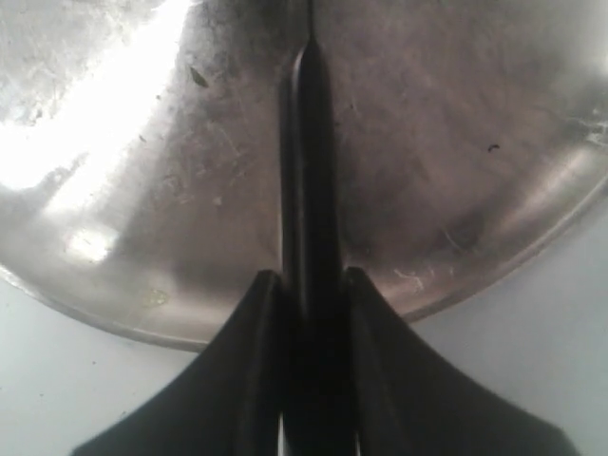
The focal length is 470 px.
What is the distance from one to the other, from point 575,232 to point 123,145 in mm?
137

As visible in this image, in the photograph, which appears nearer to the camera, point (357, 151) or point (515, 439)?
point (515, 439)

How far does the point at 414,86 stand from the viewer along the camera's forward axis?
0.138 meters

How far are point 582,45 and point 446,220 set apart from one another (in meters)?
0.061

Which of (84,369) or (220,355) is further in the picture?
(84,369)

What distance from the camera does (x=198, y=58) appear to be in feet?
0.466

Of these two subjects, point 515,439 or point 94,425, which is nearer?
point 515,439

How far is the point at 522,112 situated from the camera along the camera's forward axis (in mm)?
135

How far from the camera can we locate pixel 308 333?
107mm

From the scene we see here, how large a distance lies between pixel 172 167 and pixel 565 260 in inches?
4.71

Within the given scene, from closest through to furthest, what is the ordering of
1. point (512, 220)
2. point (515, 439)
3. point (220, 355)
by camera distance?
point (515, 439), point (220, 355), point (512, 220)

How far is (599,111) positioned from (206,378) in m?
0.124

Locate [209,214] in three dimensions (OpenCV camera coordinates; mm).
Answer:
(-29, 3, 144)

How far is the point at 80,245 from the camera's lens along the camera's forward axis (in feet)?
0.480

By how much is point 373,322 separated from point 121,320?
0.289ft

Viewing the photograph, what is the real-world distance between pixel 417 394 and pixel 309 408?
4.3cm

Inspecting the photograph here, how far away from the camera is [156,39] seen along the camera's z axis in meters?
0.143

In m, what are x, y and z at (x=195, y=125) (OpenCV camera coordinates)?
(-0.033, -0.024, 0.143)

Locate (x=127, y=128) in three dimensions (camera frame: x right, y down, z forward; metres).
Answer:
(-0.054, -0.024, 0.146)

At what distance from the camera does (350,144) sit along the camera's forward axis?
140mm

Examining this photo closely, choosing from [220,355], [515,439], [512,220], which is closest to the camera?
[515,439]

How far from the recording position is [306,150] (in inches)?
4.59

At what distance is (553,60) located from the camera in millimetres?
134
